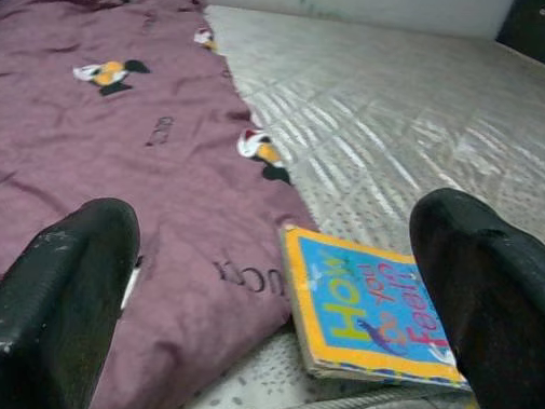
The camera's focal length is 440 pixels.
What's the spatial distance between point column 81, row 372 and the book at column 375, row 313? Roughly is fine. 378 mm
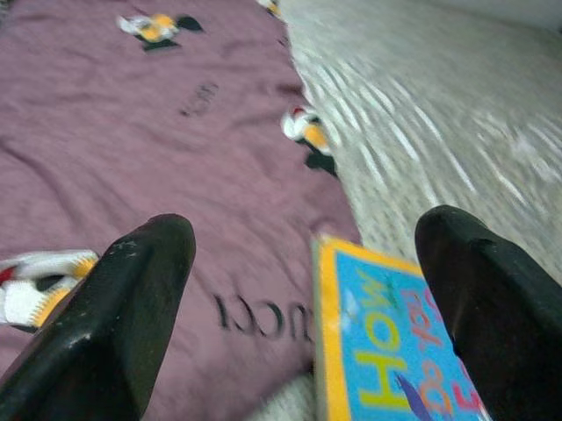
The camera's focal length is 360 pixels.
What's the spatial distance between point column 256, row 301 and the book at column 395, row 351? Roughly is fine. 118 mm
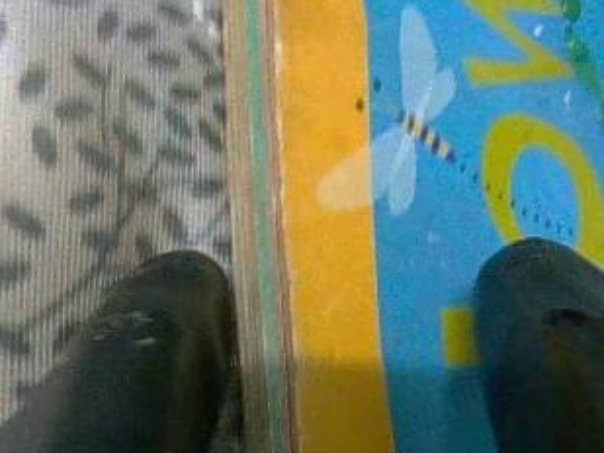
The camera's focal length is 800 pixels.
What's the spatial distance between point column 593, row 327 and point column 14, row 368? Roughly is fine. 62 mm
